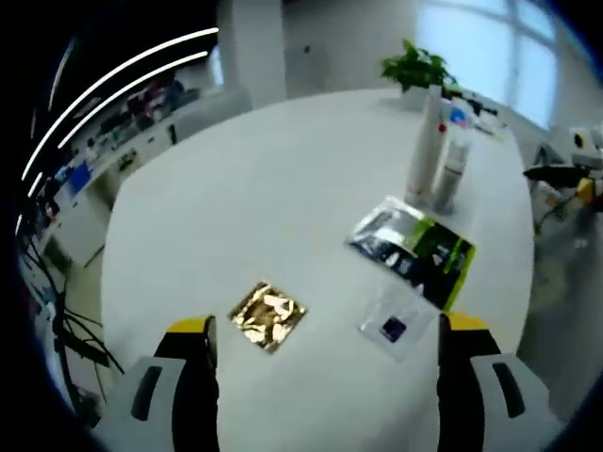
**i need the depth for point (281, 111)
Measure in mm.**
About 757 millimetres from the camera.

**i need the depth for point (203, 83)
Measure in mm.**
About 3088 millimetres from the camera.

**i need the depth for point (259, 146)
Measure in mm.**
About 487 millimetres from the camera.

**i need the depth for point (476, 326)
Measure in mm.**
About 69 millimetres from the camera.

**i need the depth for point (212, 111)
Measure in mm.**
About 812 millimetres from the camera.

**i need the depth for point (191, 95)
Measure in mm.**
About 2244 millimetres from the camera.

